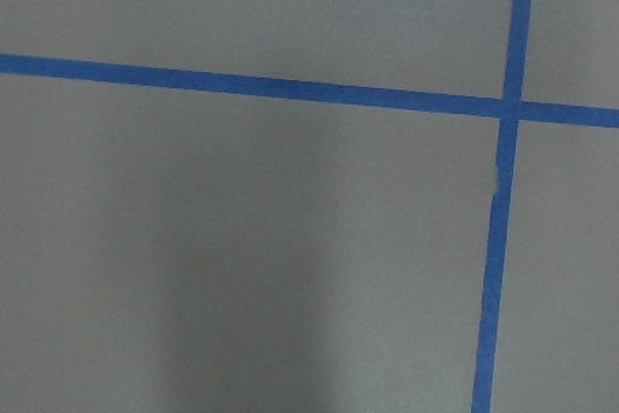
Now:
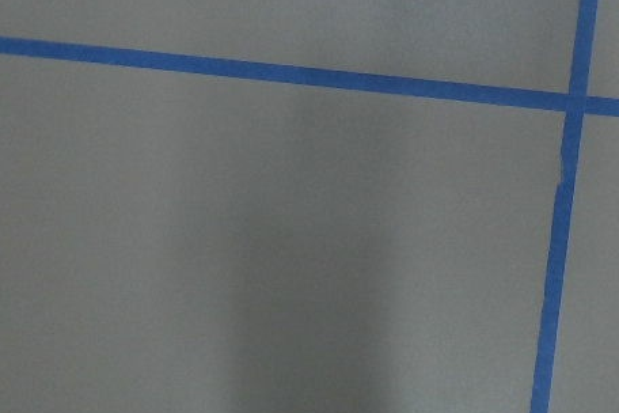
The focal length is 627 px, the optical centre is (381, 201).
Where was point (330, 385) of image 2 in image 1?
[266, 403]
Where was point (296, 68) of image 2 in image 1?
[221, 76]
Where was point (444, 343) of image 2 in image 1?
[382, 356]
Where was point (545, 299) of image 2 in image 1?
[482, 309]
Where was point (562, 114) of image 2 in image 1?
[497, 121]
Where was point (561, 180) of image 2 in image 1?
[497, 188]
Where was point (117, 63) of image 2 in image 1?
[30, 72]
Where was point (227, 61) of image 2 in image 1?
[147, 70]
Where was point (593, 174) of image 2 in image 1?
[530, 181]
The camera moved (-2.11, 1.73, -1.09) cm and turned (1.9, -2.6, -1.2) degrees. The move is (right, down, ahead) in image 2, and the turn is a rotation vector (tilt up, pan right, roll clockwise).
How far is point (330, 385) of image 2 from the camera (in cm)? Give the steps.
In image 1: (266, 403)
Lens distortion: small
Without the rotation = (266, 403) rotated by (-1.9, 2.6, 1.2) degrees = (290, 422)
Disparity in x = 290 - 330 = -40 px
Pixels from centre = 290 - 381 = -91 px
Depth = (focal length · move right - pixels from centre · move ahead) / disparity = (627 · (-2.11) - (-91) · (-1.09)) / (-40) = (-1322.97 - 99.19) / (-40) = -1422.16 / (-40) = 35.6 cm
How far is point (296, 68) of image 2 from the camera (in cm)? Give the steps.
In image 1: (221, 76)
Lens distortion: small
Without the rotation = (221, 76) rotated by (-1.9, 2.6, 1.2) degrees = (254, 96)
Disparity in x = 254 - 296 = -42 px
Pixels from centre = 254 - 381 = -127 px
Depth = (focal length · move right - pixels from centre · move ahead) / disparity = (627 · (-2.11) - (-127) · (-1.09)) / (-42) = (-1322.97 - 138.43) / (-42) = -1461.4 / (-42) = 34.8 cm
